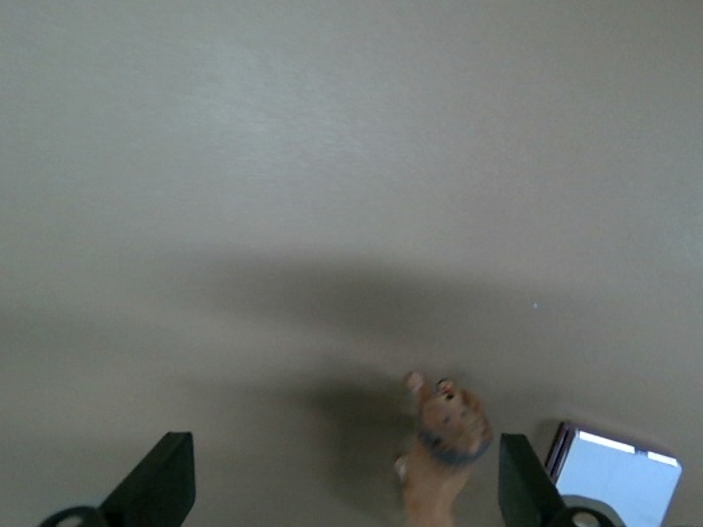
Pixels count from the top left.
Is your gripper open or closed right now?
My gripper is open, with its two fingers spread apart.
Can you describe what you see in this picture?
I see a brown toy animal with a dark band around its neck and a pale blue, dark-edged rectangular object on a plain grey surface, with my two dark gripper fingers at the bottom of the view.
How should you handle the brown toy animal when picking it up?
Grip it gently around the middle of its body and lift it slowly.
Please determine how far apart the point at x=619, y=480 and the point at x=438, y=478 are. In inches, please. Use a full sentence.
distance from the point at x=619, y=480 to the point at x=438, y=478 is roughly 4.8 inches
